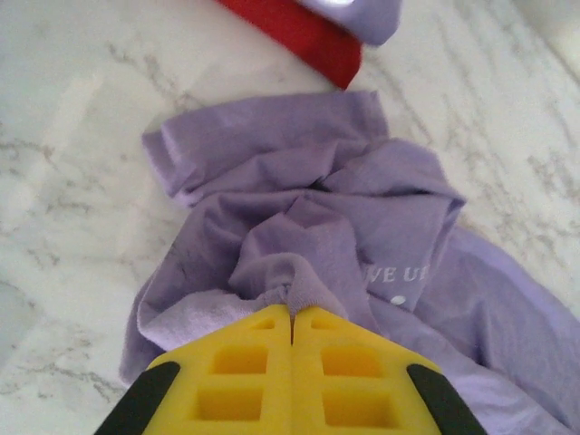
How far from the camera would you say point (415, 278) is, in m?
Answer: It's roughly 0.24 meters from the lens.
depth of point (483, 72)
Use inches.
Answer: Point (483, 72) sits about 15 inches away.
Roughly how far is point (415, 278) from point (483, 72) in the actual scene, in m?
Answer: About 0.27 meters.
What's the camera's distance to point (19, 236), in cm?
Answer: Close to 17 centimeters.
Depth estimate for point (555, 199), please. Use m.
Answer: About 0.43 meters from the camera.
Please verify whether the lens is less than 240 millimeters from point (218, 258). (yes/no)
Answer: yes
